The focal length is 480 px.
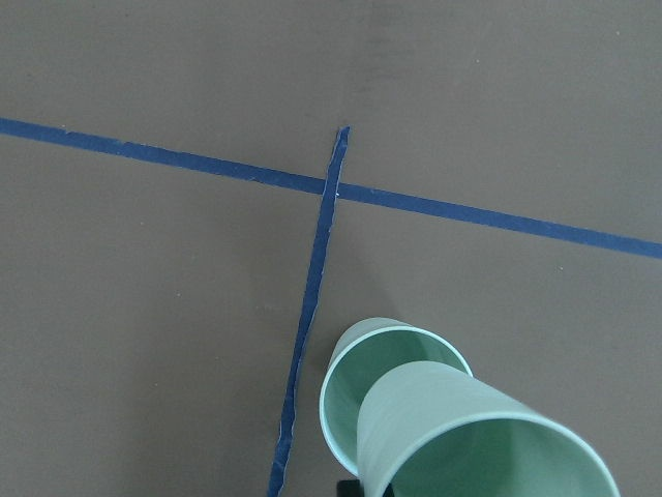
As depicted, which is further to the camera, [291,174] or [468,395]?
[291,174]

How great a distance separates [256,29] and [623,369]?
317mm

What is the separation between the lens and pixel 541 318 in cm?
30.7

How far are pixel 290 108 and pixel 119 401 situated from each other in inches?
8.37

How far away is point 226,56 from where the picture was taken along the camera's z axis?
294 mm

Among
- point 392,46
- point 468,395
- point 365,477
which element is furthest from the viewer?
point 392,46

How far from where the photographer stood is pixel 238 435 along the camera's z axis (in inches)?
12.05

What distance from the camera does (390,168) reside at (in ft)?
0.98

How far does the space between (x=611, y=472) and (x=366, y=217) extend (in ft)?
0.77

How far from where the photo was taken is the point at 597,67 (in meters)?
0.30

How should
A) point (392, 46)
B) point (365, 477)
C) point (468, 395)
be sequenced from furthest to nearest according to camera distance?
point (392, 46)
point (468, 395)
point (365, 477)

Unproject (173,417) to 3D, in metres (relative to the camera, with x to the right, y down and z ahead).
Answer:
(-0.100, 0.106, 0.304)

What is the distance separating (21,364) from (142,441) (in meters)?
0.09

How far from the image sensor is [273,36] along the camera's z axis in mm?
294

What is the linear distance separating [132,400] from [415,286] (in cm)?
19.2

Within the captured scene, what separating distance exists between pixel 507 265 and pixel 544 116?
0.10m

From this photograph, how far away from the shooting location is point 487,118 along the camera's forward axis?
29.9cm

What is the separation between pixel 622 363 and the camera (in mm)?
310

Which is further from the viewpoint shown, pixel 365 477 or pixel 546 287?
pixel 546 287

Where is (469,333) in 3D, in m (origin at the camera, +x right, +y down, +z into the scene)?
(0.088, 0.053, 0.306)

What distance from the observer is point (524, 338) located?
0.31 meters

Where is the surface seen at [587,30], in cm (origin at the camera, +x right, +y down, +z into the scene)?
(15.9, -13.7, 29.8)
